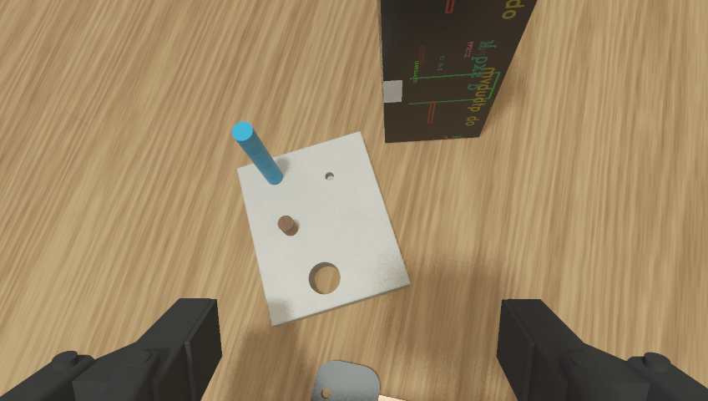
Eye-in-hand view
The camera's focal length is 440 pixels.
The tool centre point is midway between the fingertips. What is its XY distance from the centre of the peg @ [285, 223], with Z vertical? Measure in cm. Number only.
6
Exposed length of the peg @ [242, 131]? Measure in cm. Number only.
5
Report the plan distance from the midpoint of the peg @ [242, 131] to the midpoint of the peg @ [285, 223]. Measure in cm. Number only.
3
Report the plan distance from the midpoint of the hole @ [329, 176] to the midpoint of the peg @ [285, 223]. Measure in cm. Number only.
3
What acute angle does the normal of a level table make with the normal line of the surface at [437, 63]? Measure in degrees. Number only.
90
